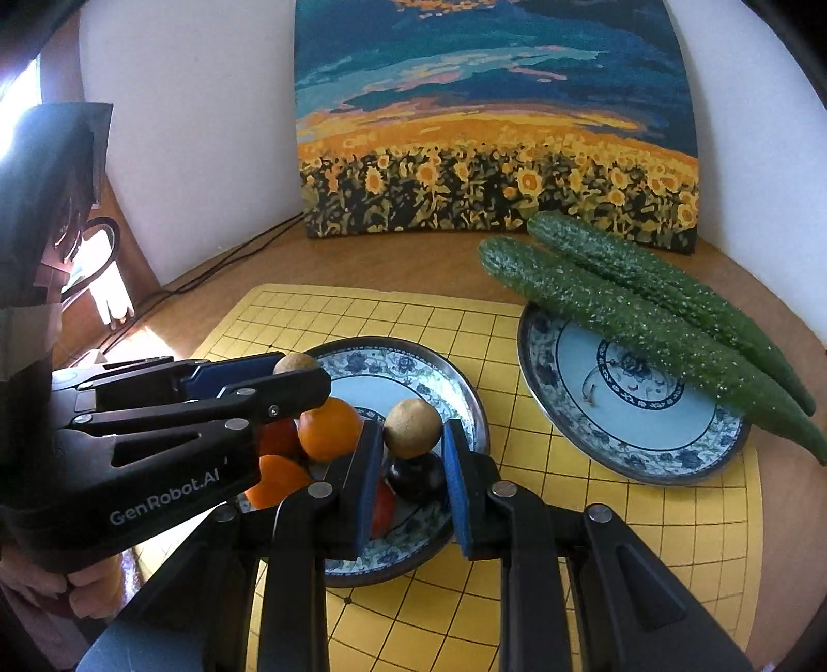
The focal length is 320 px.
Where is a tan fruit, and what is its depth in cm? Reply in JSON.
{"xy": [412, 432], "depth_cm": 11.3}
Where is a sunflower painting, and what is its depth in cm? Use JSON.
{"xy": [438, 112], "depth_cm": 27.3}
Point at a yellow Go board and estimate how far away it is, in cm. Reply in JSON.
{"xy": [432, 619], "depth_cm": 9.9}
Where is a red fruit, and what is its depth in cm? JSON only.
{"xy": [386, 500], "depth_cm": 12.1}
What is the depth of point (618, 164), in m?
0.245
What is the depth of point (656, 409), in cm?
14.3
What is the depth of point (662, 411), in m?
0.142
